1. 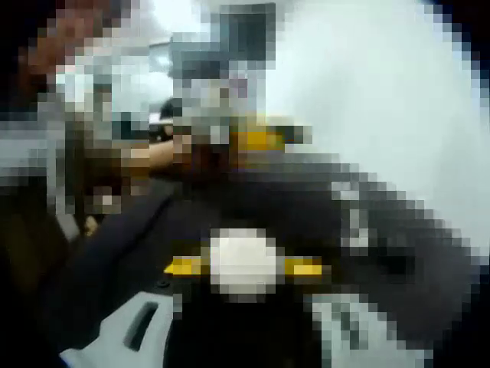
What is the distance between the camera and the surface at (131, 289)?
7.8 centimetres
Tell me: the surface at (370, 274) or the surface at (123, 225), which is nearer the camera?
The surface at (370, 274)
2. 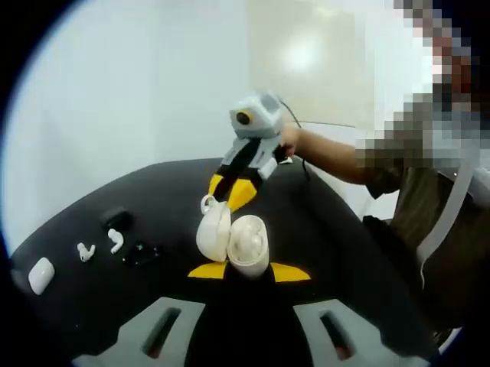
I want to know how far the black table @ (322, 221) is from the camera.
18.1 centimetres
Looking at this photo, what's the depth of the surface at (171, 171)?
50.3 centimetres
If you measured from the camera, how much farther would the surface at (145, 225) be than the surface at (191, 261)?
5.7 centimetres
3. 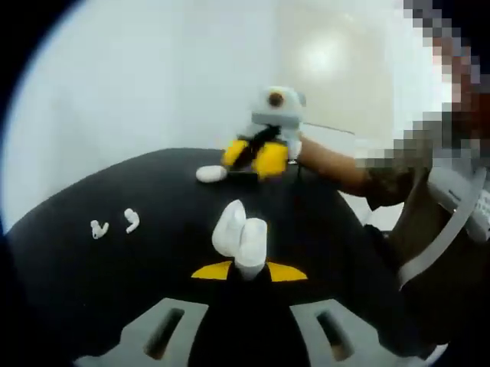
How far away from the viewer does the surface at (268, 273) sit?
9.4 centimetres
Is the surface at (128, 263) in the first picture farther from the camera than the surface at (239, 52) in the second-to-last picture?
No
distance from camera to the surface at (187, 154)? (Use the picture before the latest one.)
69.3 centimetres
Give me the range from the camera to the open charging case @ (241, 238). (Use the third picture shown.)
11.1 centimetres
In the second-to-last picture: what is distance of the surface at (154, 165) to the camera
66.6 centimetres
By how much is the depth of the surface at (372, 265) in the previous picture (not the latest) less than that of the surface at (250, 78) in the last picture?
46.4 centimetres
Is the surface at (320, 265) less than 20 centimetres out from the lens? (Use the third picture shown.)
Yes
